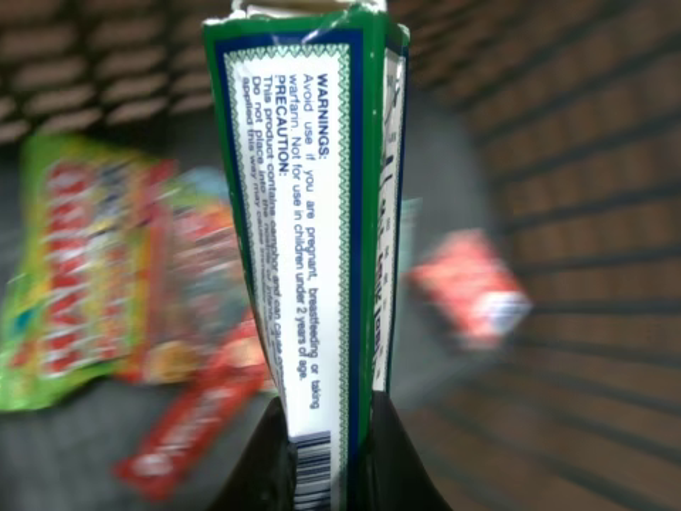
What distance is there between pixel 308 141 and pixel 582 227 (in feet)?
0.97

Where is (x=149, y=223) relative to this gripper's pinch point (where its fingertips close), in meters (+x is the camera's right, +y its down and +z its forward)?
(-0.099, -0.051, 0.147)

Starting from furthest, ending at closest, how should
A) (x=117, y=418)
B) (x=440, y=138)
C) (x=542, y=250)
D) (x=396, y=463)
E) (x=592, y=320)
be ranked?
(x=440, y=138) > (x=542, y=250) > (x=592, y=320) > (x=117, y=418) > (x=396, y=463)

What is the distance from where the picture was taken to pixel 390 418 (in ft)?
0.26

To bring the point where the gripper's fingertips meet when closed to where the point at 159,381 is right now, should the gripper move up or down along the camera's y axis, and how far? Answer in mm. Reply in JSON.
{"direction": "down", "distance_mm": 35}

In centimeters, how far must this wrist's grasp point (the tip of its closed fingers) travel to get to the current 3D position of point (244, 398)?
19.3

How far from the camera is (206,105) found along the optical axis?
11.31 inches

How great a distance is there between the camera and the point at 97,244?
22.9 cm

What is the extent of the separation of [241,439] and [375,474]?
242 millimetres

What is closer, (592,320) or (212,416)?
(212,416)

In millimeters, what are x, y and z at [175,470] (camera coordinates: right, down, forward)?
(-94, 123, 260)

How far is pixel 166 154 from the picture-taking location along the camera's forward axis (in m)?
0.28

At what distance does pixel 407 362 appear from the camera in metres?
0.33

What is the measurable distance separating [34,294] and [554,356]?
318 millimetres

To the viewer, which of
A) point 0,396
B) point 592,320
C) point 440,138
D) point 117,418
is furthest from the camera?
point 440,138

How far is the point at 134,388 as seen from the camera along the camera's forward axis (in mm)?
264

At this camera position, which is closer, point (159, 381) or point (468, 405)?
point (159, 381)

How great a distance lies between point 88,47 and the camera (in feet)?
0.65

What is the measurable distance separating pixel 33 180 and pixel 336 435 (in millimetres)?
234

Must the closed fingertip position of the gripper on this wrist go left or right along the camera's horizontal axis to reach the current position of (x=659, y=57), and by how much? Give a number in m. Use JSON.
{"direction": "right", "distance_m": 0.162}

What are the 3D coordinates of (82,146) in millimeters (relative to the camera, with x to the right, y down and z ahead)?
(-135, -57, 239)

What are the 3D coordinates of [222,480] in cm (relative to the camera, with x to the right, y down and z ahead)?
(-7.2, 13.6, 27.6)

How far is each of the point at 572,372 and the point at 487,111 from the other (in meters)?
0.19

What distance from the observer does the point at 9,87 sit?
0.661ft

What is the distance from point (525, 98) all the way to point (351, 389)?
296mm

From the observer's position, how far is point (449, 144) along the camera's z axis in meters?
0.37

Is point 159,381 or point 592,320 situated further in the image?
point 592,320
